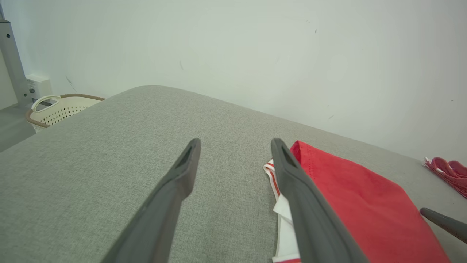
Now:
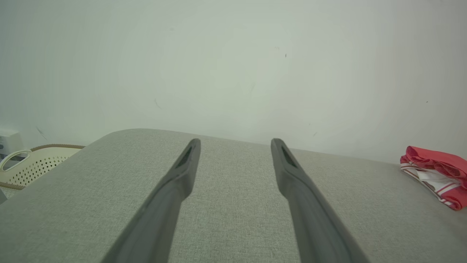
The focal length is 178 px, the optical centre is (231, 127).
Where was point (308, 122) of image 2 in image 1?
[327, 101]
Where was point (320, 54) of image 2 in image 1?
[351, 31]
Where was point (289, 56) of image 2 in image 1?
[319, 29]
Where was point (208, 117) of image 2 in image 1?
[228, 84]
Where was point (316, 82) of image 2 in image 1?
[342, 60]
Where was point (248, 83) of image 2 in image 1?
[273, 53]
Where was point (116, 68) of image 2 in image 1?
[144, 24]
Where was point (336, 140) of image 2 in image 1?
[351, 123]
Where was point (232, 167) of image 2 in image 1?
[251, 126]
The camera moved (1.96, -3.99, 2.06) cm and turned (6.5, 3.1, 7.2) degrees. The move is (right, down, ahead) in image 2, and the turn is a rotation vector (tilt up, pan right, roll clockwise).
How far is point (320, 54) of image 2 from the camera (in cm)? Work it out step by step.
In image 1: (351, 31)
Lens distortion: too large to triangulate
Estimated depth ≈ 51.9 cm
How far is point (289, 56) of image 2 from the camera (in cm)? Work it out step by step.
In image 1: (319, 29)
Lens distortion: small
Without the rotation = (319, 29) rotated by (-6.5, -3.1, -7.2) degrees = (292, 47)
Shift in y = 47 - 56 = -9 px, too small to triangulate
Estimated depth ≈ 52.0 cm
